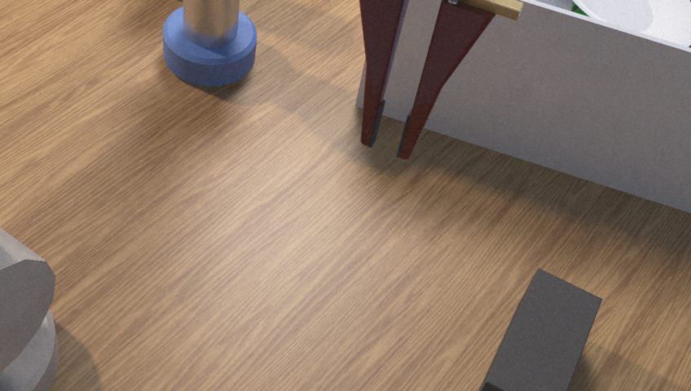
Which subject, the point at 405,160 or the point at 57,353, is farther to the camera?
the point at 405,160

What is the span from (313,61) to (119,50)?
0.186 m

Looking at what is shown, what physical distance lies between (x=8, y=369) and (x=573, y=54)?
495 mm

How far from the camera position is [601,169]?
0.834m

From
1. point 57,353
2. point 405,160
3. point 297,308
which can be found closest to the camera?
point 57,353

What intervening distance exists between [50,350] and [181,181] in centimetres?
20.2

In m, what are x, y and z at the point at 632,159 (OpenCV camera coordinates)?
(0.257, -0.032, 0.815)

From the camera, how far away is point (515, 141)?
2.757 ft

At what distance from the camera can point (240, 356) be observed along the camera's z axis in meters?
0.685

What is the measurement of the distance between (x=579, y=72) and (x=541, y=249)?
0.155 metres

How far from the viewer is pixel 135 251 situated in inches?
28.74

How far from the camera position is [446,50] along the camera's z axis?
49.7 cm

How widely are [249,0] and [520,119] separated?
0.312 meters

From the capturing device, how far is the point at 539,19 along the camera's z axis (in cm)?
73.5

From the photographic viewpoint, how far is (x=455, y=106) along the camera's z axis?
0.830m

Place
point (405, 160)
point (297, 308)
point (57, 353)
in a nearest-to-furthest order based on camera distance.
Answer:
point (57, 353) → point (297, 308) → point (405, 160)

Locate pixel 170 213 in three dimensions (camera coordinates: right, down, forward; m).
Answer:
(-0.145, 0.015, 0.758)

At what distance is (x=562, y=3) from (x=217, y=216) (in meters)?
0.482

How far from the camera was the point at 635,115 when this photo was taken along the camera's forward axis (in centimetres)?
77.8

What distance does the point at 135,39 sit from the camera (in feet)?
2.889

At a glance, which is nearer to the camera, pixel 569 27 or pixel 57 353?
pixel 57 353

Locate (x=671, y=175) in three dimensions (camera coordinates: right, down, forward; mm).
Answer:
(291, -18, 816)
